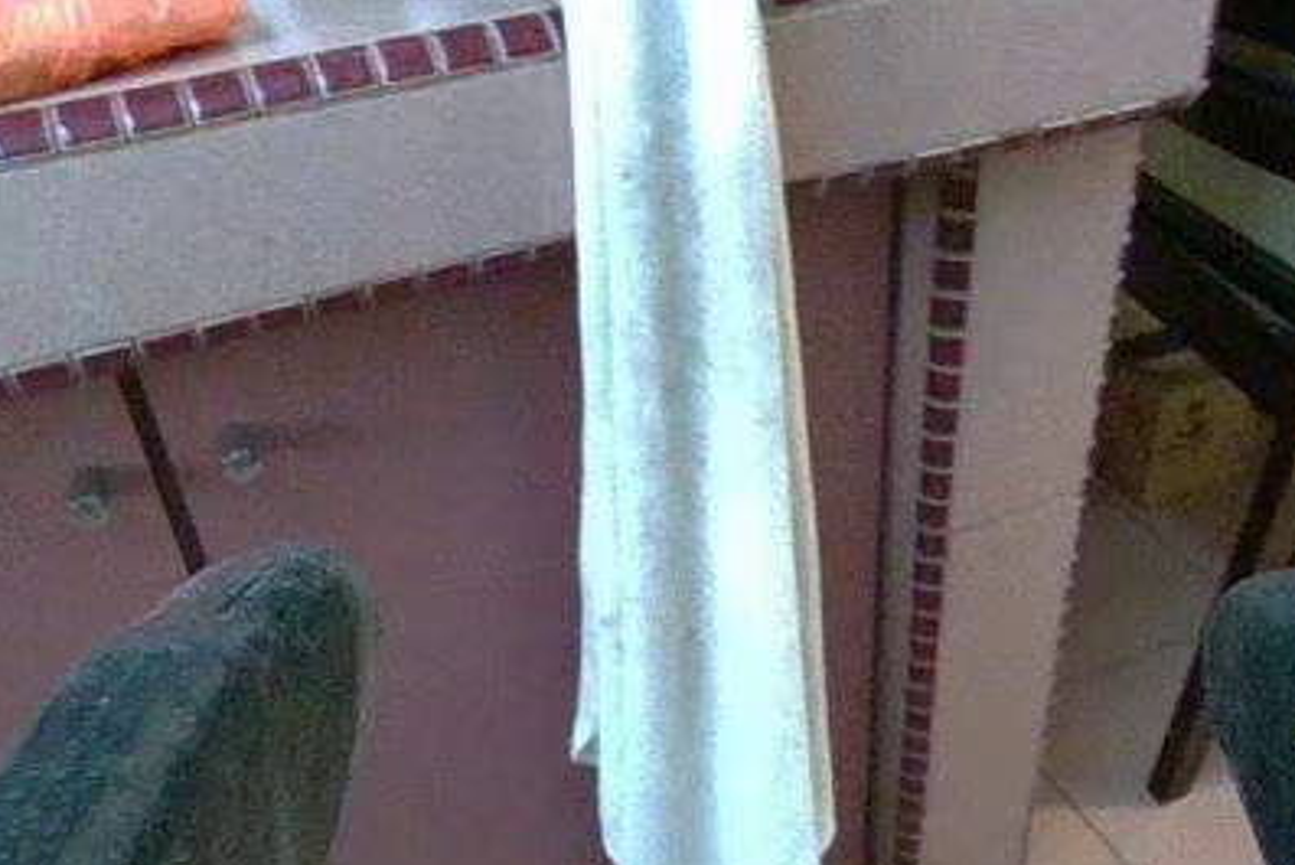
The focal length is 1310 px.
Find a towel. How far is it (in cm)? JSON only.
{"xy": [699, 726], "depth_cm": 56.0}
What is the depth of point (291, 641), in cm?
8.4
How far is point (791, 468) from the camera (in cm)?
47.8
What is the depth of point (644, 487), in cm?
48.6
